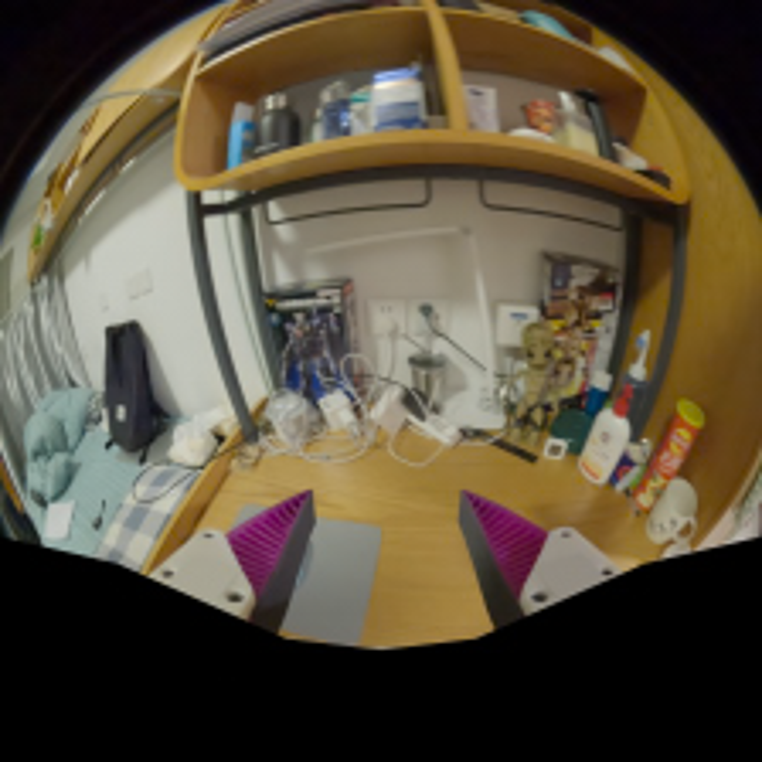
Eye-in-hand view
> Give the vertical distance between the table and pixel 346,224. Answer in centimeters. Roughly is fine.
42 cm
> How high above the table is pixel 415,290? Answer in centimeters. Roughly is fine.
27 cm
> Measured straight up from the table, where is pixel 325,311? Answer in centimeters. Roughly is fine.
25 cm
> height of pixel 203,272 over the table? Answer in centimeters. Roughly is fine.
39 cm
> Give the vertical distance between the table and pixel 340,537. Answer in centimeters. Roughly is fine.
0 cm
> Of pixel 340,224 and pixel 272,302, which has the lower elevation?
Pixel 272,302
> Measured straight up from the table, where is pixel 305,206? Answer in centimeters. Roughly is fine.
48 cm
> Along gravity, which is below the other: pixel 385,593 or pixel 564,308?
Pixel 385,593
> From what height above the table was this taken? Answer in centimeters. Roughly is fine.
42 cm
